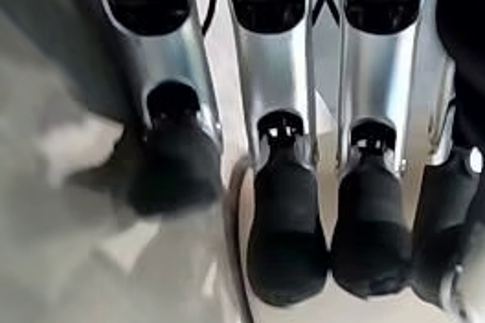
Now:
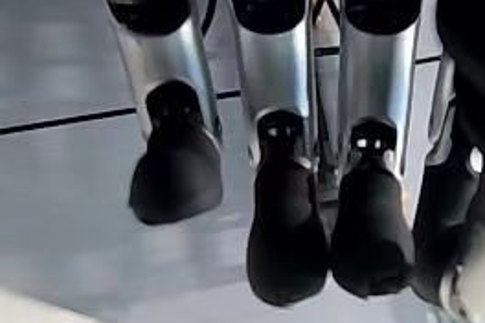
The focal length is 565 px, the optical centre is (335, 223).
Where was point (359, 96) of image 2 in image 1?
moved
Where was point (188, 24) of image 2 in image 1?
on the gripper
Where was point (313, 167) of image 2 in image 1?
moved
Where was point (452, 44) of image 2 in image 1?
on the gripper
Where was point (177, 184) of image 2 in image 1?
on the gripper
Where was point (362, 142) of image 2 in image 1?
moved
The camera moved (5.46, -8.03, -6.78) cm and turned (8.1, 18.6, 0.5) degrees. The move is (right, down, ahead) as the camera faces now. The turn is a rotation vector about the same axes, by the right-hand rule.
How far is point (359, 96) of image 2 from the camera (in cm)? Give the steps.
In image 1: it moved, so can't triangulate
Depth by eye ≈ 12.8 cm
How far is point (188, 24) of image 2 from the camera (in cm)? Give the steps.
In image 1: it moves with the camera, so can't triangulate
Depth by eye ≈ 12.3 cm
